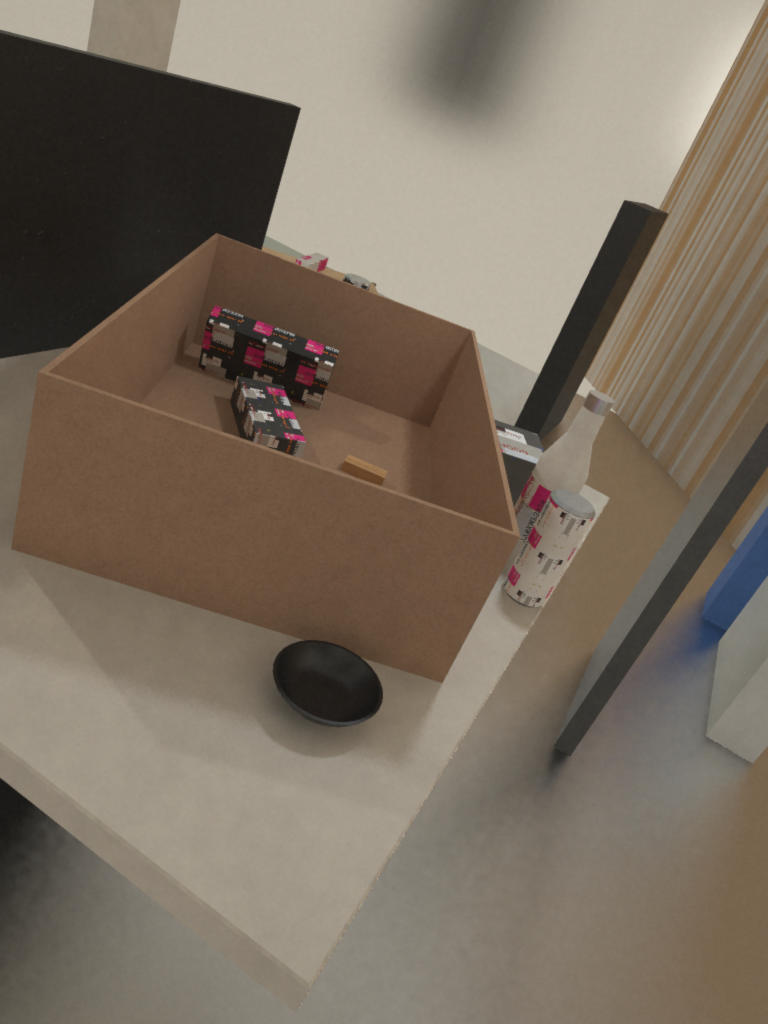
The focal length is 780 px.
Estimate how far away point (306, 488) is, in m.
0.633
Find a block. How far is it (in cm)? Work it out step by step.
Position in the image: (364, 470)
Edges: (344, 462), (384, 479)
Apparent span = √((384 − 344)² + (479 − 462)²) = 43 px
Physical span ≈ 5.5 cm
Distance = focal length × physical span / apparent span = 780 × 5.5 / 43 = 99.8 cm
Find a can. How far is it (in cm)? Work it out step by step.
Position in the image: (548, 548)
Edges: (517, 602), (578, 495)
Apparent span = √((578 − 517)² + (602 − 495)²) = 123 px
Physical span ≈ 14.0 cm
Distance = focal length × physical span / apparent span = 780 × 14.0 / 123 = 88.8 cm
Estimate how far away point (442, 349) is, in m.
1.181
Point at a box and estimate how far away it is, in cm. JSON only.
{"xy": [266, 416], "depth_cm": 97.1}
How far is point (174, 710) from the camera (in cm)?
58.9
